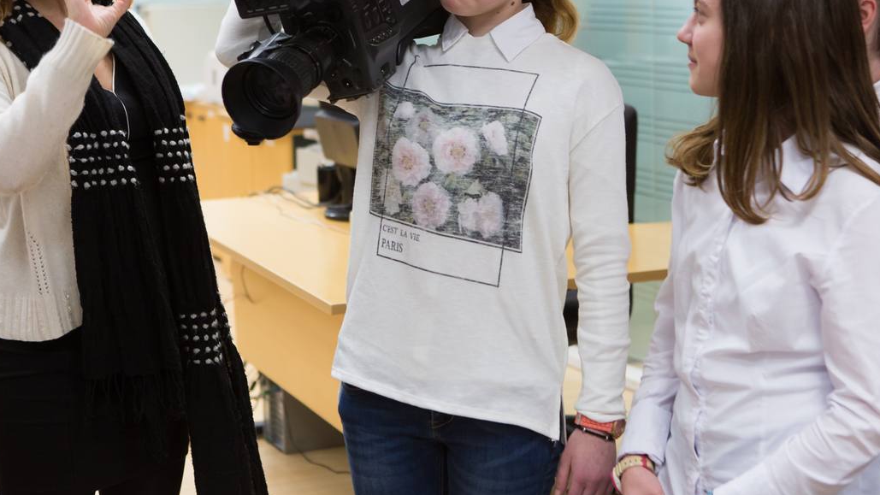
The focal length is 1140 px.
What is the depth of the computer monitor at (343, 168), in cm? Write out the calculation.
Opposite edges: (336, 106), (336, 221)
Actual span ≈ 34.3 cm
Apparent span = 221 - 106 = 115 px
Distance from the camera = focal length · actual span / apparent span = 1140 · 34.3 / 115 = 340.0 cm
